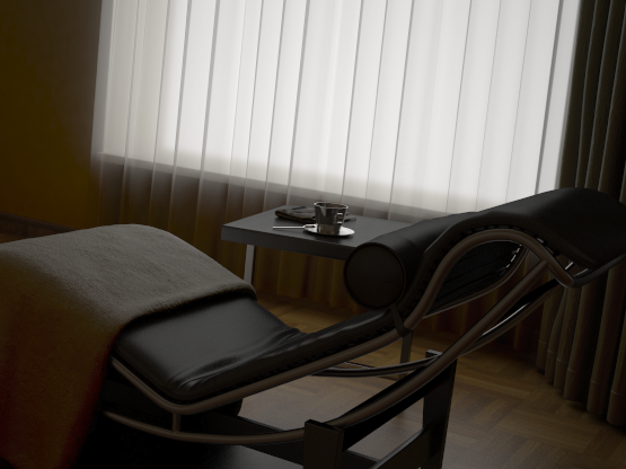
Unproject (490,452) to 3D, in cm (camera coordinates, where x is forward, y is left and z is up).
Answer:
(276, -48, -59)

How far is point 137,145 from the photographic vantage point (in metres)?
4.31

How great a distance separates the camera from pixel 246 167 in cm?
411

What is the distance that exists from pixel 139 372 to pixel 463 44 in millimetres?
1994

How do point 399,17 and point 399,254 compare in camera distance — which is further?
point 399,17

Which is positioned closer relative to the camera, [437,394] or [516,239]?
[516,239]

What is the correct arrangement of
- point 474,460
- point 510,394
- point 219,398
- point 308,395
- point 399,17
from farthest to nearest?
point 399,17, point 510,394, point 308,395, point 474,460, point 219,398

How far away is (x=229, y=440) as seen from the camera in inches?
80.0

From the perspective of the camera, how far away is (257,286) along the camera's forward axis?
13.4ft

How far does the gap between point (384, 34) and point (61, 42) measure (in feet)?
5.59

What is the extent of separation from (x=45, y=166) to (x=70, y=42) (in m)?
0.61

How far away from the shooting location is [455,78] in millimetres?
3646

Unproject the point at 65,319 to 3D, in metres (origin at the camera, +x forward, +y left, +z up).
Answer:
(2.19, 0.54, -0.19)

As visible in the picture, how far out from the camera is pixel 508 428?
2951mm

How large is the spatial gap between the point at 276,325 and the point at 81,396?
1.91 feet

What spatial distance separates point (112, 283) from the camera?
2.32 meters

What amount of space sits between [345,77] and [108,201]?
4.26 ft

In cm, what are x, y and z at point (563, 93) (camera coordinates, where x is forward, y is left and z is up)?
(344, -86, 49)

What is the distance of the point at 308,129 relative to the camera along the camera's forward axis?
12.9 ft

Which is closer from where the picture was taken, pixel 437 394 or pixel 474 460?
pixel 437 394

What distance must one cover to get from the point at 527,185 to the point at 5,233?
2.63 meters

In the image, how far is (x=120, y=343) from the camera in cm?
217

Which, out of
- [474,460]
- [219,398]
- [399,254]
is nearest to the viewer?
[399,254]
